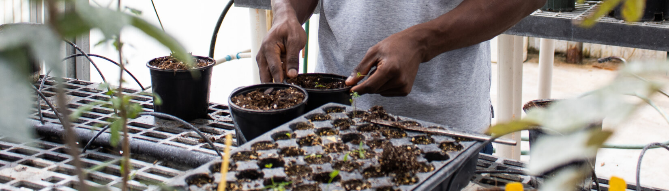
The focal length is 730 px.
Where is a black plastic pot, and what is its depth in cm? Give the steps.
Position in the image: (263, 117)
Edges: (233, 119), (307, 99)
Apparent size = √((307 - 233)² + (119 - 99)²) = 77 px
Actual size ≈ 15.5 cm
Depth = focal length × actual size / apparent size = 730 × 15.5 / 77 = 146.9 cm
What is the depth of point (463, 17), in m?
1.744
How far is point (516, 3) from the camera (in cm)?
176.0
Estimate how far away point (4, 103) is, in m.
0.675
